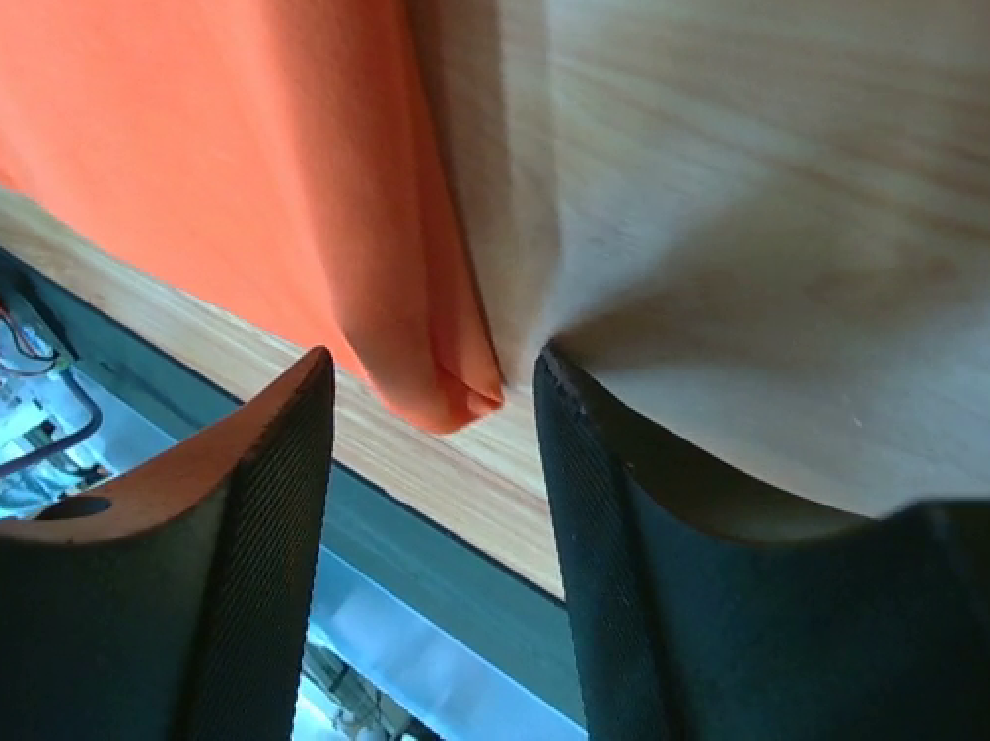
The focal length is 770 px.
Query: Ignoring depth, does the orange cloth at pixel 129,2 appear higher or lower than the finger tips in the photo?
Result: In the photo, the orange cloth at pixel 129,2 appears higher than the finger tips.
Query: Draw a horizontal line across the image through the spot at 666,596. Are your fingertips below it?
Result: No.
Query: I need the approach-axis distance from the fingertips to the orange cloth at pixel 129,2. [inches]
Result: About 1.7in, forward only.
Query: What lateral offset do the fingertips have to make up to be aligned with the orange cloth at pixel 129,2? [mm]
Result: It comes to 56mm to the left.
